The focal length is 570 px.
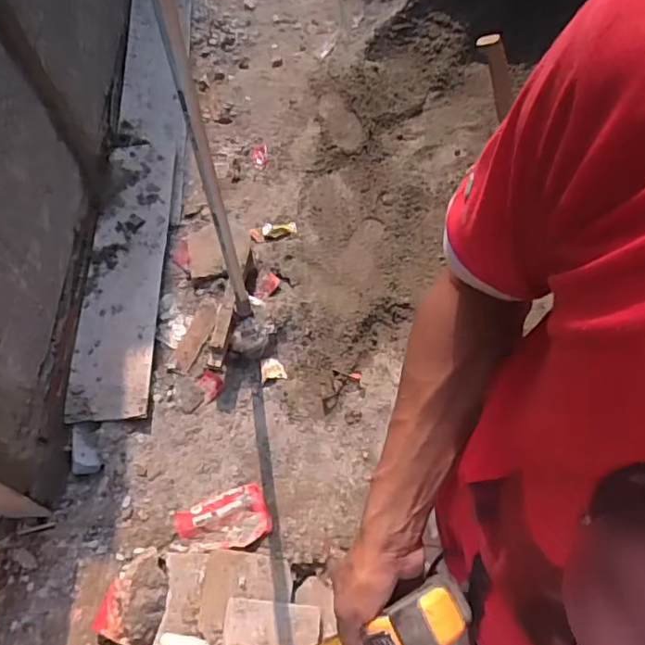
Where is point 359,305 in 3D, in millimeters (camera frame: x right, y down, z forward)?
(93, -45, 1488)

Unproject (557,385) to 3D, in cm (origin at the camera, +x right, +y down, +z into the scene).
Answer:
(11.2, 3.0, 27.9)

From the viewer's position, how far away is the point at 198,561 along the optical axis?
51.35 inches

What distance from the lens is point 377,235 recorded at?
1602mm

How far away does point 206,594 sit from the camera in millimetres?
1256

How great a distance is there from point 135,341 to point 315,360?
48.5cm

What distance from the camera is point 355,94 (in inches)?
70.43

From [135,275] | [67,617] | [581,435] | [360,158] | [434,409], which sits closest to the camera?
[581,435]

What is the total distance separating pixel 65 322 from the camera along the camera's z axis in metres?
1.449

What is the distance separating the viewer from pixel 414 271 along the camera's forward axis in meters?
1.541

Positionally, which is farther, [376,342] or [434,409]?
[376,342]

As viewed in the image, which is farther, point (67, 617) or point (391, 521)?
point (67, 617)

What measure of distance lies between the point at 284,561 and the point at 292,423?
317 mm

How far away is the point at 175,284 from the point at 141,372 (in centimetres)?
26.1

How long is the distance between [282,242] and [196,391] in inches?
18.91

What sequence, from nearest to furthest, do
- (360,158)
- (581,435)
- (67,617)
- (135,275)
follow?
(581,435) → (67,617) → (135,275) → (360,158)

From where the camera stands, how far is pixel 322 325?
58.20 inches

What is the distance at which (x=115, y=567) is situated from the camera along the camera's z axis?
128.9 centimetres

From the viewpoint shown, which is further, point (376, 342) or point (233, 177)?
point (233, 177)

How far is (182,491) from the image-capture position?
1369mm

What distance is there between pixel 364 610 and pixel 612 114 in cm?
41.8

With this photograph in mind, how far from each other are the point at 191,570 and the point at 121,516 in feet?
0.693

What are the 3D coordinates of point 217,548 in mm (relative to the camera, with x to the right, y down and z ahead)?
(-247, 524, 1320)
